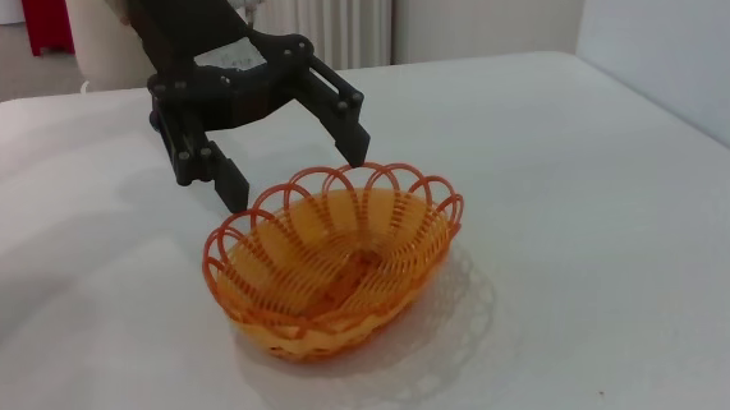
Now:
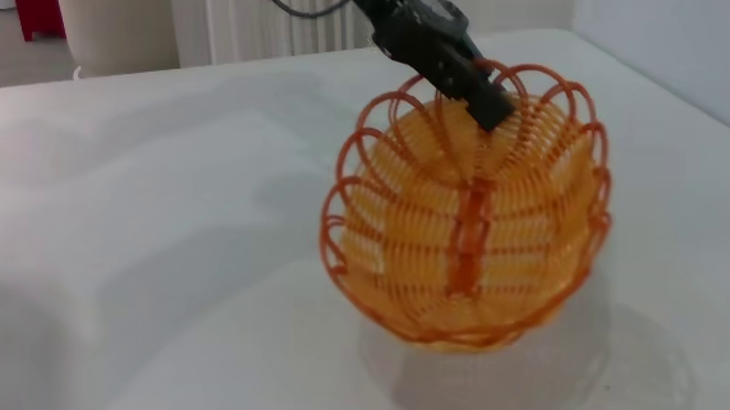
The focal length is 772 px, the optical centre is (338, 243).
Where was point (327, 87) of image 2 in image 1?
hidden
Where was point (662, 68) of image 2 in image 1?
[665, 88]
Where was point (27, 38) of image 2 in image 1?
[35, 53]
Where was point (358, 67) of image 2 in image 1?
[368, 83]
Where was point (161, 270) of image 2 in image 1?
[180, 273]
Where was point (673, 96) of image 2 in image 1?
[675, 115]
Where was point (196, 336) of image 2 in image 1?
[215, 336]
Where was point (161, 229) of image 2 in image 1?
[180, 235]
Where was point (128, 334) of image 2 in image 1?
[150, 333]
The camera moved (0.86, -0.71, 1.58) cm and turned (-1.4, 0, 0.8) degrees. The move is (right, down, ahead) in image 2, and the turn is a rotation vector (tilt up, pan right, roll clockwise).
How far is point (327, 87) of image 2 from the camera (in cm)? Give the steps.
Match in image 1: hidden, so can't triangulate
Depth by eye ≈ 70.1 cm
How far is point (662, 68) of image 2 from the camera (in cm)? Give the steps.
Match in image 1: (665, 88)
Lens distortion: small
With the camera's turn undone = (665, 88) rotated by (1.4, 0, -0.8) degrees = (664, 64)
Shift in y = 64 - 68 = -4 px, too small to triangulate
Depth by eye ≈ 68.0 cm
